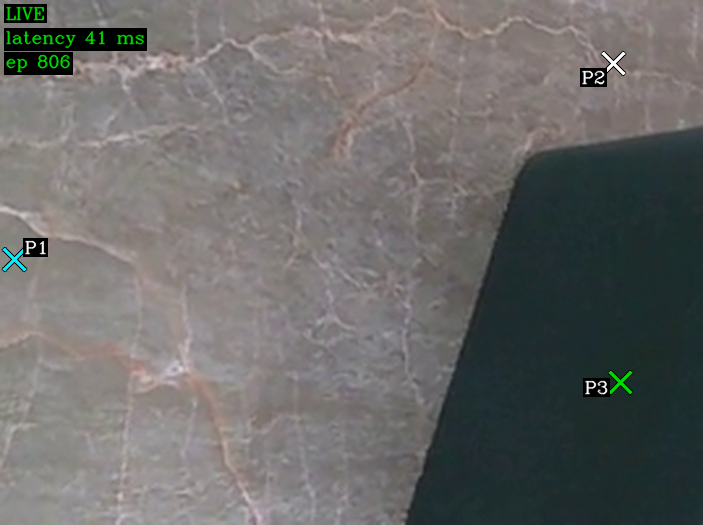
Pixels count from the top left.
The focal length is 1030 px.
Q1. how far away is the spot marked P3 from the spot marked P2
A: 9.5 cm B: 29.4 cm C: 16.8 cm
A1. A

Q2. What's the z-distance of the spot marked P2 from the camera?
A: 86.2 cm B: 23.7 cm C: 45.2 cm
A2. B

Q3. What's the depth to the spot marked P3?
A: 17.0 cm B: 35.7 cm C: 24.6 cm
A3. A

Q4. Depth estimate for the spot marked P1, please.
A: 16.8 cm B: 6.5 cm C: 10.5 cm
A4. A

